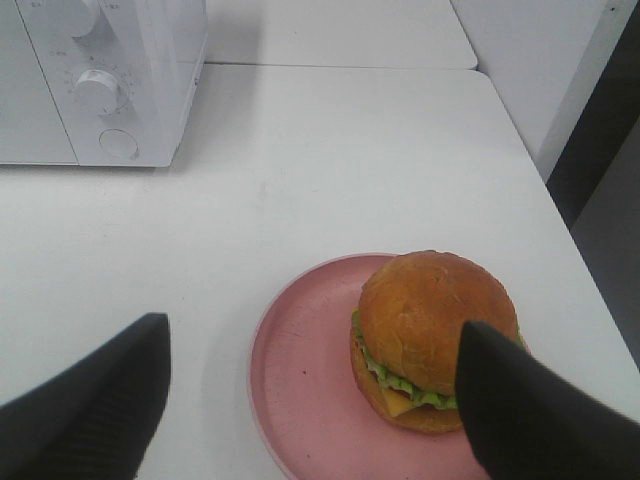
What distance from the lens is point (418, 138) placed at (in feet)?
1.91

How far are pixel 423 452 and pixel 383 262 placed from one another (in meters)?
0.15

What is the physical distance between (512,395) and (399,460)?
270 millimetres

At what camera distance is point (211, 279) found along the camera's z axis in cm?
43.6

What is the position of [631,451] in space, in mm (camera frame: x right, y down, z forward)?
(43, 32, 70)

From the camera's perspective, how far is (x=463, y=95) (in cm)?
64.6

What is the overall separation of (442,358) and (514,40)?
462 millimetres

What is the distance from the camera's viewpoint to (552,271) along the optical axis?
456 mm

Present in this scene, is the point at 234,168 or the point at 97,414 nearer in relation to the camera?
the point at 97,414

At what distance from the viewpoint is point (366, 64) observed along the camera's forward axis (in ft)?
2.26

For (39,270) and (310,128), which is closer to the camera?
(39,270)

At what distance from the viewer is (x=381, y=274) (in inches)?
13.48

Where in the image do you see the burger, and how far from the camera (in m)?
[430,315], 0.303 m

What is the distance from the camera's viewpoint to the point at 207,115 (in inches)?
23.55

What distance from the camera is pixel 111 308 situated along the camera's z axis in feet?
1.36

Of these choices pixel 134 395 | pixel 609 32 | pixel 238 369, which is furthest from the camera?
pixel 609 32

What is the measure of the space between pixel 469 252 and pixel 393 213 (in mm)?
82

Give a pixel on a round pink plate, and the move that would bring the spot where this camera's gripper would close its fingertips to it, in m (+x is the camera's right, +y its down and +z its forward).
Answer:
[300, 380], offset (-0.015, 0.085, 0.250)

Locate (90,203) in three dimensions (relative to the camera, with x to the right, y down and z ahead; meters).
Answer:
(-0.226, -0.019, 0.496)
